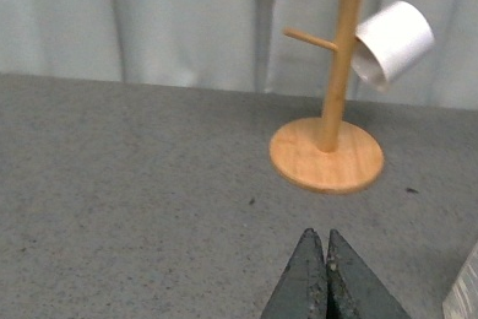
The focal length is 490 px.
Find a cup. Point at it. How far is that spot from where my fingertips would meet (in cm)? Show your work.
Where the fingertips would meet: at (318, 246), depth ≈ 10.2 cm
Cup: at (396, 36), depth ≈ 47.8 cm
Forward = object depth - fingertip depth = 47.8 - 10.2 = 37.6 cm
Right of the fingertips ≈ 11.4 cm
Down from the fingertips ≈ -13.7 cm
Straight-line distance = sqrt(forward^2 + right^2 + down^2) = sqrt(37.6^2 + 11.4^2 + (-13.7)^2) = 41.6 cm
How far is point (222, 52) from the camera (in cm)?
65.4
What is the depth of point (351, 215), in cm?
49.7
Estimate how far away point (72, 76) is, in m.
0.685
